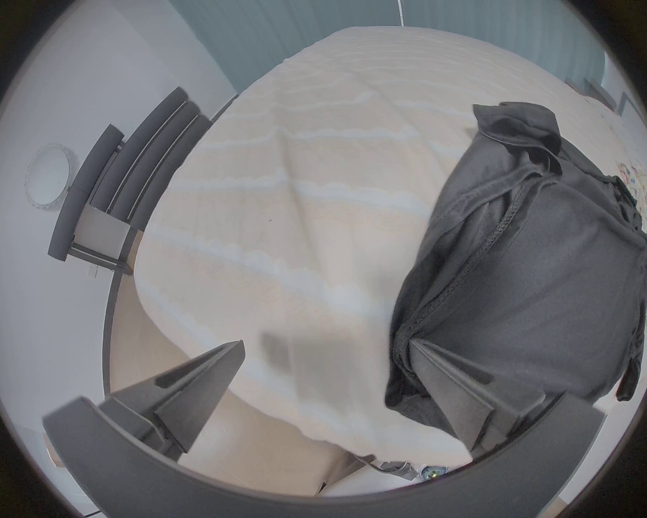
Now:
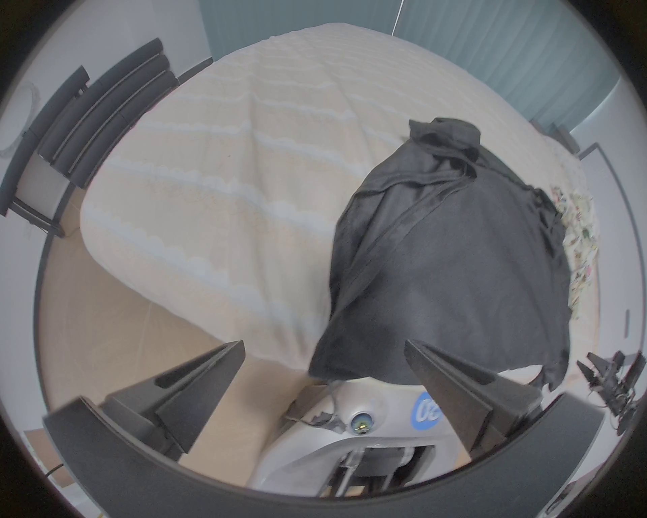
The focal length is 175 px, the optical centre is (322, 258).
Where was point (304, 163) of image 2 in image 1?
[369, 219]
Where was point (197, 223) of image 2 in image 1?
[248, 317]
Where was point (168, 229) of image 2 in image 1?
[218, 321]
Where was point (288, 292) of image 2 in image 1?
[367, 405]
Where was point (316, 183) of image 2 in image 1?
[392, 249]
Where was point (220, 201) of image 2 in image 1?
[271, 289]
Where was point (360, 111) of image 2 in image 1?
[417, 121]
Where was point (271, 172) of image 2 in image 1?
[328, 240]
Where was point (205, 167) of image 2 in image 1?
[245, 239]
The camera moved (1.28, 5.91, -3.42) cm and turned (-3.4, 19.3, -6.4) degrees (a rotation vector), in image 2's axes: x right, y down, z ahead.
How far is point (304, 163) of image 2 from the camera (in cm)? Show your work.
Match in image 1: (369, 219)
Lens distortion: too large to triangulate
Depth ≈ 15.8 cm
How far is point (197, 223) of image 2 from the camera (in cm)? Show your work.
Match in image 1: (248, 317)
Lens distortion: too large to triangulate
Depth ≈ 13.1 cm
